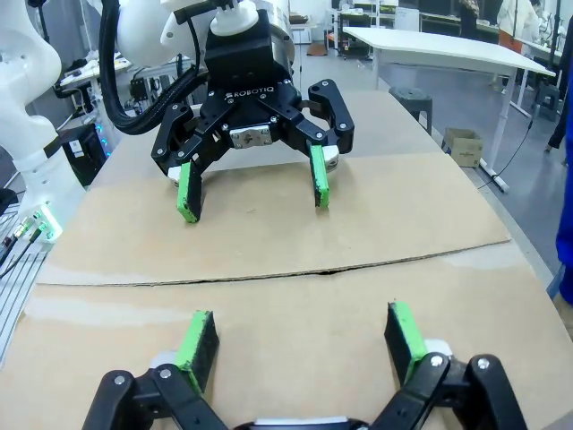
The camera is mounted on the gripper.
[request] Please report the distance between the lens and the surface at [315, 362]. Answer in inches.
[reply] 5.6 inches
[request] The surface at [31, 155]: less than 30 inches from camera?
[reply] yep
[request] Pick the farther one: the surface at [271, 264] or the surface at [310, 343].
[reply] the surface at [271, 264]
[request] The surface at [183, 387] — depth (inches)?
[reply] 3.3 inches
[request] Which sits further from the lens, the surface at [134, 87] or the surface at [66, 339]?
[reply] the surface at [134, 87]
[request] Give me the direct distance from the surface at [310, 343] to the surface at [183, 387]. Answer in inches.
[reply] 3.1 inches
